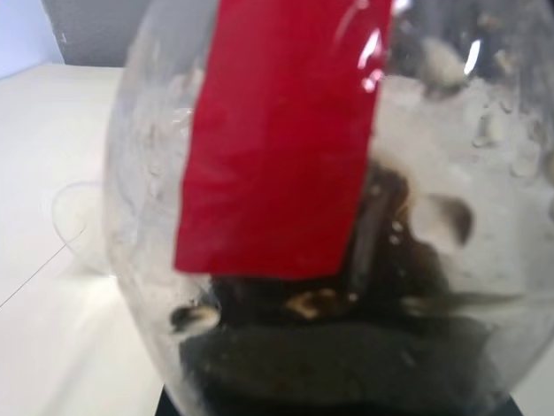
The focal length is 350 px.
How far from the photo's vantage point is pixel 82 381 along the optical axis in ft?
0.57

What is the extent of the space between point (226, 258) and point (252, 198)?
0.02 meters

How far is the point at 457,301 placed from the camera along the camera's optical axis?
4.37 inches

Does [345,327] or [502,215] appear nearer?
[345,327]

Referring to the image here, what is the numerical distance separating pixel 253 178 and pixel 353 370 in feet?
0.21

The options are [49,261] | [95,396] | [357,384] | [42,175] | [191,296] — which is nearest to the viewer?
[357,384]

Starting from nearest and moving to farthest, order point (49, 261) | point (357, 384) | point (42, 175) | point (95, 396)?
point (357, 384) < point (95, 396) < point (49, 261) < point (42, 175)

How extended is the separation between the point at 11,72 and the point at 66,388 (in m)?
0.68

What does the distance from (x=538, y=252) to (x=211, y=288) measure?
0.401ft

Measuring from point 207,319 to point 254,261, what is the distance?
0.02m

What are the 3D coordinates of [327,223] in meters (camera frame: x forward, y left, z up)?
(0.112, -0.016, -0.005)

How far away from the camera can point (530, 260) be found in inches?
5.02

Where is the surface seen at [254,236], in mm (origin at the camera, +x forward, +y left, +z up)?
(110, 7, -9)

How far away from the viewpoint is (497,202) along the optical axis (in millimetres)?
140

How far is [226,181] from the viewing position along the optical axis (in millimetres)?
117

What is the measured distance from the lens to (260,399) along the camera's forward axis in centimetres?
7.5

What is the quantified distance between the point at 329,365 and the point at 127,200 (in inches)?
4.59

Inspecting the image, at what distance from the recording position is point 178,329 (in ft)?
0.32

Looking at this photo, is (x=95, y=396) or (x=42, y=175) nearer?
(x=95, y=396)

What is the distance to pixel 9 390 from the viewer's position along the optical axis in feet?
0.56

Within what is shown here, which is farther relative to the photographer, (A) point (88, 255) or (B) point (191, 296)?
(A) point (88, 255)

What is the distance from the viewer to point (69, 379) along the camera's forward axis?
174 millimetres

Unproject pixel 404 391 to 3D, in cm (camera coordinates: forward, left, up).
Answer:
(8.0, -3.0, -4.3)
